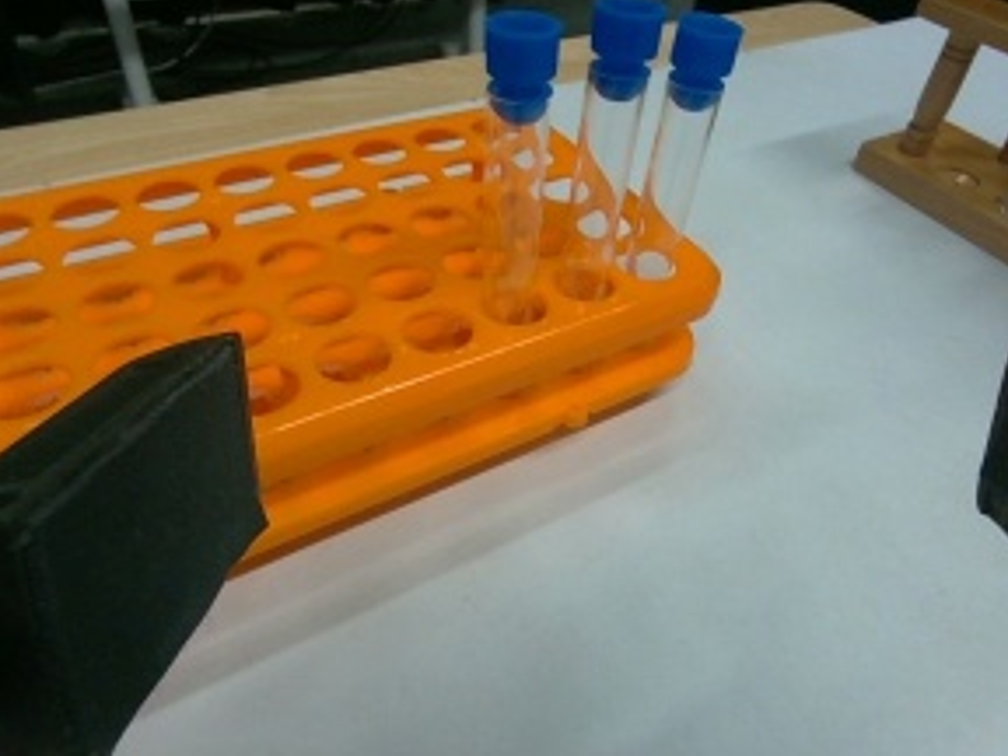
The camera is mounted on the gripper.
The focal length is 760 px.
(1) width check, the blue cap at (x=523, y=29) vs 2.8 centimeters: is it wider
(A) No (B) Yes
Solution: (A) No
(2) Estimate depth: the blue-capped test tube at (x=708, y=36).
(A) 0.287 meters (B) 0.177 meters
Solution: (B) 0.177 meters
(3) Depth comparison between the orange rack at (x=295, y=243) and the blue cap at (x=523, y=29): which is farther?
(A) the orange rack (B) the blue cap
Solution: (A) the orange rack
